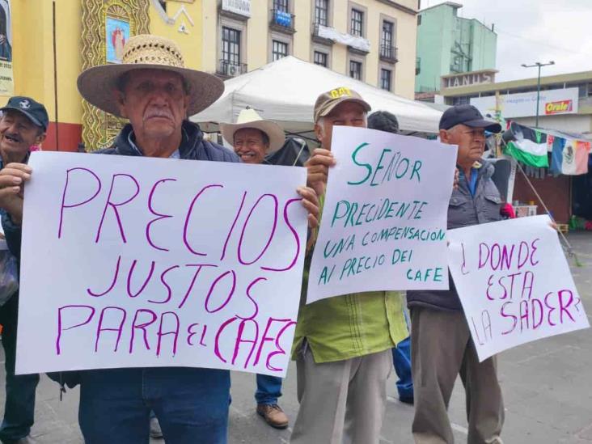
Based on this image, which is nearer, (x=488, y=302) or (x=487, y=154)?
(x=488, y=302)

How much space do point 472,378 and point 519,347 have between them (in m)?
2.57

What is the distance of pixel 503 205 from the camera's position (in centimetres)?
259

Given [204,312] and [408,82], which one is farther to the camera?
[408,82]

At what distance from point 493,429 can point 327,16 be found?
78.2 ft

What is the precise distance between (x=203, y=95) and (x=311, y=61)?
22395mm

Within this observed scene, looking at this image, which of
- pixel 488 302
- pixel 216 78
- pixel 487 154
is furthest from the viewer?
pixel 487 154

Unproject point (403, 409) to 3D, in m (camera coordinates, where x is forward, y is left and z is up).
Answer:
(3.29, -0.69, -1.21)

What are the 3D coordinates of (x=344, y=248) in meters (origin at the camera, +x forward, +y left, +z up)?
(1.79, -0.17, -0.09)

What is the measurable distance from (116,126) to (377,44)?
1633 centimetres

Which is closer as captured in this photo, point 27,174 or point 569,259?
point 27,174

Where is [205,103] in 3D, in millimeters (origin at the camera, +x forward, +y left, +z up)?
(1790, 316, 414)

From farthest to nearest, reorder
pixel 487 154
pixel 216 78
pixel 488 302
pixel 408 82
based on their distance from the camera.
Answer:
pixel 408 82, pixel 487 154, pixel 488 302, pixel 216 78

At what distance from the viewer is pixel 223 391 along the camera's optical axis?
154 cm

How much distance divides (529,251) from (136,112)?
1.89 meters

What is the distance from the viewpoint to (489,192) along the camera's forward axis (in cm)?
246

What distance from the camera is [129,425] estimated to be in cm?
149

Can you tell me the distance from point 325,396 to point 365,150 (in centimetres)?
90

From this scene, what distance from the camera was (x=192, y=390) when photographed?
4.85 ft

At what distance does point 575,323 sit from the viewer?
2449mm

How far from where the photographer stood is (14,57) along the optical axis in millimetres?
13523

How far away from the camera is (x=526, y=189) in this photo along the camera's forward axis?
52.1ft

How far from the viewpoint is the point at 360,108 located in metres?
1.98
